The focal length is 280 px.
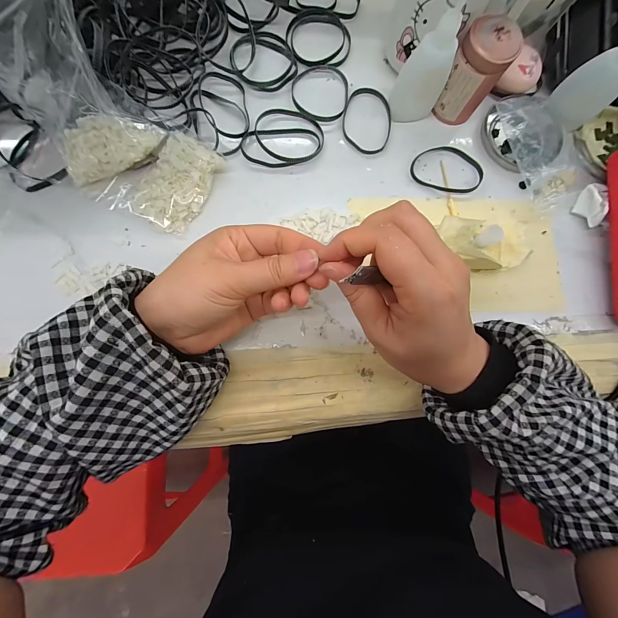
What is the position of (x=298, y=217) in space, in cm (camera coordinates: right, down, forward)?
(-1.0, -8.4, 25.5)

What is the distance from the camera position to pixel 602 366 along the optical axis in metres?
0.26

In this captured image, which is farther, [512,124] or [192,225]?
[512,124]

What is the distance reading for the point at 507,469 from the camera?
0.22 meters

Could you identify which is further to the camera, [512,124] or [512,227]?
[512,124]

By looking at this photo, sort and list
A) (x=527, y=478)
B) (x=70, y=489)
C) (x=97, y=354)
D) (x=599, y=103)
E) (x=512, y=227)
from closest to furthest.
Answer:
(x=97, y=354) → (x=70, y=489) → (x=527, y=478) → (x=512, y=227) → (x=599, y=103)

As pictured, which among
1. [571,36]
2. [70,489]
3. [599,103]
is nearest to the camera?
[70,489]

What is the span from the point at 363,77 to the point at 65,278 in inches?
13.22

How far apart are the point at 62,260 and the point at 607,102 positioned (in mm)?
509

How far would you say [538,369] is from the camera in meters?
0.17

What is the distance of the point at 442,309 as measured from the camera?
0.14 m

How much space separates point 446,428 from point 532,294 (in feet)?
0.55

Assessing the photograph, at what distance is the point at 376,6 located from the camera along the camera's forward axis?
0.29 meters

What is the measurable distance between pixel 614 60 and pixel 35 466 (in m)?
0.53

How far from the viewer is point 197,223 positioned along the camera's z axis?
0.25 meters

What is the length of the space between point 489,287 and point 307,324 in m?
0.18

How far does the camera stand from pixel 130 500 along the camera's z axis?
46.7 centimetres

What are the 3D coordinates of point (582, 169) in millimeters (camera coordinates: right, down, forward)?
(271, -138, 275)

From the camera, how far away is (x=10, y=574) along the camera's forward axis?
0.18 meters

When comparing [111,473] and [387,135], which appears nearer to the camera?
[111,473]

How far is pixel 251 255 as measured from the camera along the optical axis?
194 millimetres

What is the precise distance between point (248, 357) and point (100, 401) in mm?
102

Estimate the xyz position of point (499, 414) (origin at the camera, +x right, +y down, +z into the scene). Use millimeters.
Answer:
(113, 63, 166)
